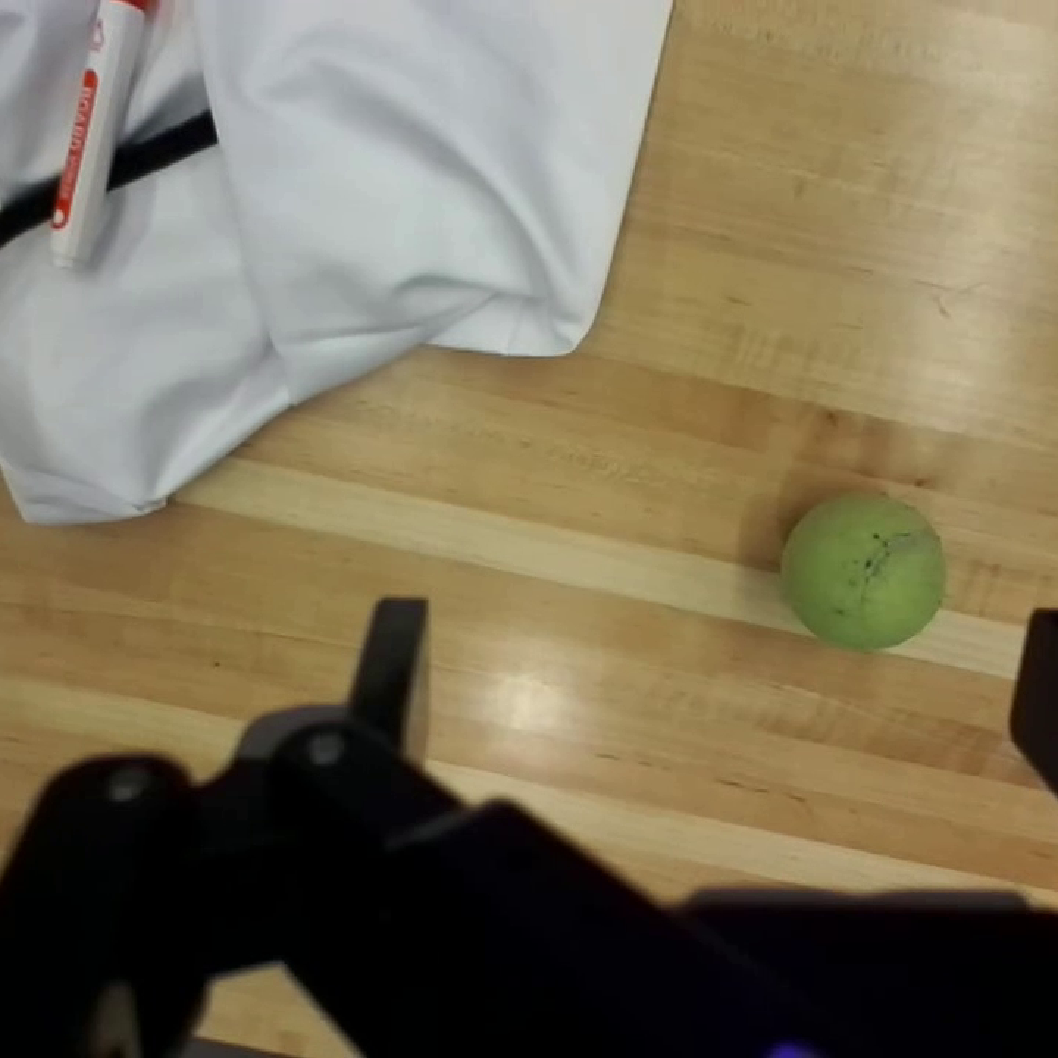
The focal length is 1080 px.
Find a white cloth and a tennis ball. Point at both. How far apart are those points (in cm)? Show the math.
White cloth: pixel (391, 218), depth ≈ 40.8 cm
Tennis ball: pixel (861, 560), depth ≈ 42.2 cm
Offset across the image ≈ 22.4 cm
Depth offset = 42.2 - 40.8 = 1.4 cm
Total distance = √(offset across the image² + depth offset²) = √(22.4² + 1.4²) = 22.4 cm
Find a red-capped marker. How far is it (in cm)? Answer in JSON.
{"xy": [97, 119], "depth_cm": 40.0}
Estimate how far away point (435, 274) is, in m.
0.41
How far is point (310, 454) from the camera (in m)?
0.47
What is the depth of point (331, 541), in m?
0.49
